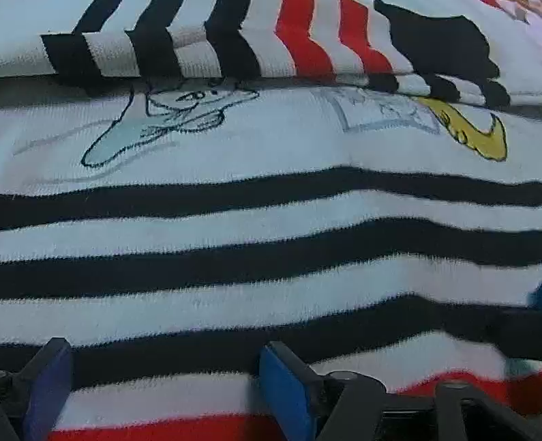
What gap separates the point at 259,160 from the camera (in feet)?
0.711

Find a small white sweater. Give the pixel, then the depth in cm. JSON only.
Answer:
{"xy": [236, 250], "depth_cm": 18.3}

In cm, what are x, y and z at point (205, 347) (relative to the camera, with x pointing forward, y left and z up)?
(15.5, 2.0, -3.9)

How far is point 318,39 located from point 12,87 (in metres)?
0.161

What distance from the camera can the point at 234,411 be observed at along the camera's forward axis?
14.3cm

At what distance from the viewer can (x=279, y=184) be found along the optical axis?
0.682ft

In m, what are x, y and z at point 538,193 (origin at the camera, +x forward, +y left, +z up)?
(0.243, -0.143, 0.014)

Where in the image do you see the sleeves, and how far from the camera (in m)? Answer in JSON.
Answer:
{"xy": [236, 30], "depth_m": 0.245}

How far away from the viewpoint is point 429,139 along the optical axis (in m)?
0.247

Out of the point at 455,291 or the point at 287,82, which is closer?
the point at 455,291

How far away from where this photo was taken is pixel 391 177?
8.74 inches

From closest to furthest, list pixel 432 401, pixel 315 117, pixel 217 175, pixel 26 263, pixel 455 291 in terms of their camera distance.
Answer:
1. pixel 432 401
2. pixel 26 263
3. pixel 455 291
4. pixel 217 175
5. pixel 315 117

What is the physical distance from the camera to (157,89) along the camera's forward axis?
0.239m

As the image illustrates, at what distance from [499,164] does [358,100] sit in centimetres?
8.3

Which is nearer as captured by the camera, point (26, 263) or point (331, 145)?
point (26, 263)

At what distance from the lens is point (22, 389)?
9.5 centimetres

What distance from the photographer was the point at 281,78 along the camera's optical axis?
0.860ft

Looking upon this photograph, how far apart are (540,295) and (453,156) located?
0.084 metres

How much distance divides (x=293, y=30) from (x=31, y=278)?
18.8 cm
